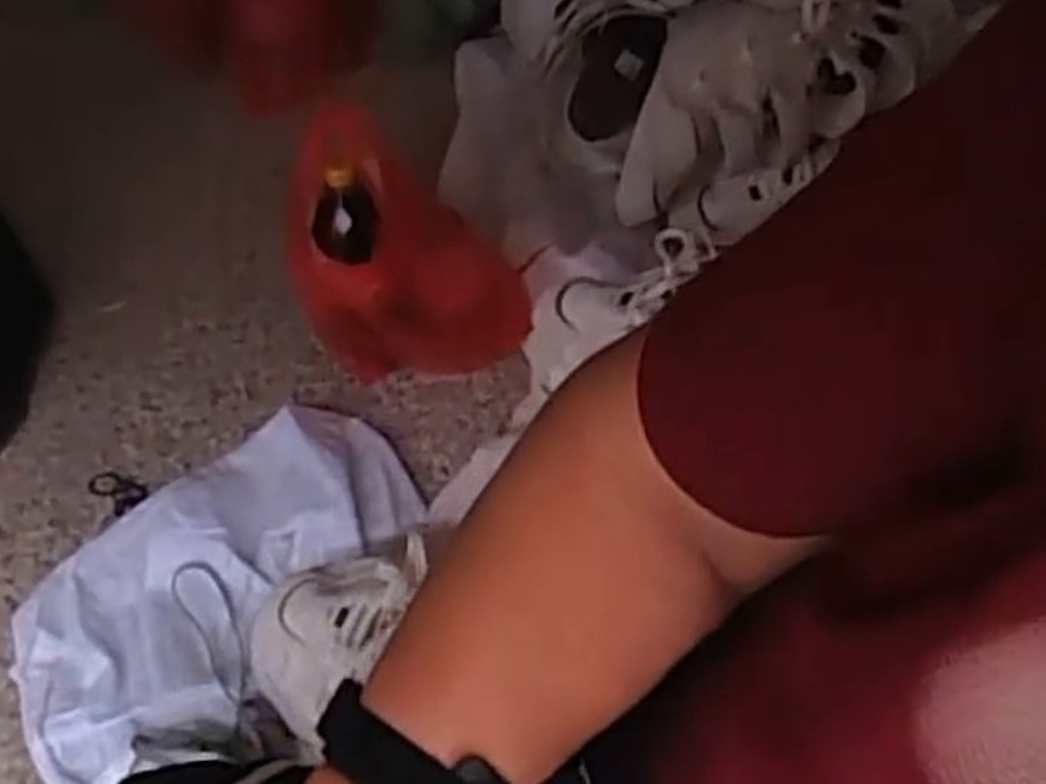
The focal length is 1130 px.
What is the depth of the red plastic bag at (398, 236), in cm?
100.1
